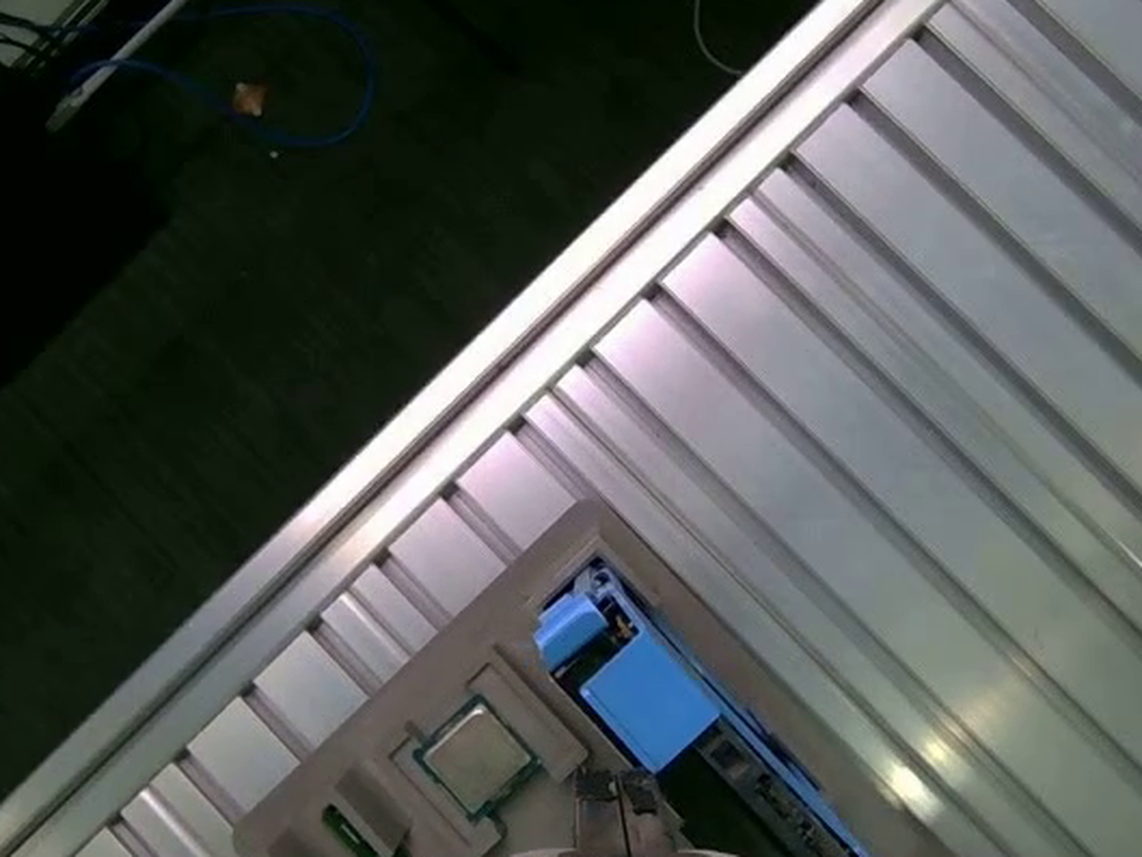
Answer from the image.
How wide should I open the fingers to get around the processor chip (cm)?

3.6 cm

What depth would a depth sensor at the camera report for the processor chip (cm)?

33.1 cm

